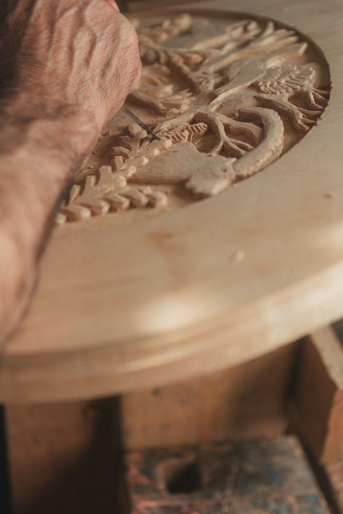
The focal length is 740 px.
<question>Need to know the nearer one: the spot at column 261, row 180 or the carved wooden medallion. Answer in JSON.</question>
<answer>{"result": "spot at column 261, row 180"}</answer>
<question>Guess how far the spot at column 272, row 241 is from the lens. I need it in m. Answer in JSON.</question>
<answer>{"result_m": 0.465}</answer>
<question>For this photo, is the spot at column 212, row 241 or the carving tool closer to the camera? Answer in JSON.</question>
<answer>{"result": "spot at column 212, row 241"}</answer>
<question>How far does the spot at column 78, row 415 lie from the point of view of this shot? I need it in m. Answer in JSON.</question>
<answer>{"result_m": 0.715}</answer>
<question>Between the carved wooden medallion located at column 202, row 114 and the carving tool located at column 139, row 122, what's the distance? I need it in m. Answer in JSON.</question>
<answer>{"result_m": 0.052}</answer>
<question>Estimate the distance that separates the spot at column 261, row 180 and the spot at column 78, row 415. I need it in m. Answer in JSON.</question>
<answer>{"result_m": 0.327}</answer>
